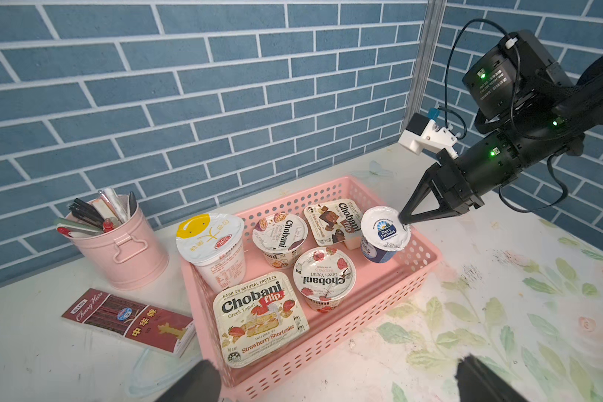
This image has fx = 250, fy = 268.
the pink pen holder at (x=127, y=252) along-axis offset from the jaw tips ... 25.4 cm.
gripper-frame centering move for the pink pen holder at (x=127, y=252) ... 31.6 cm left; 12.3 cm down.
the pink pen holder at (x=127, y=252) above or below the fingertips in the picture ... Above.
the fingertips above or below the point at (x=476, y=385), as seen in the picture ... Above.
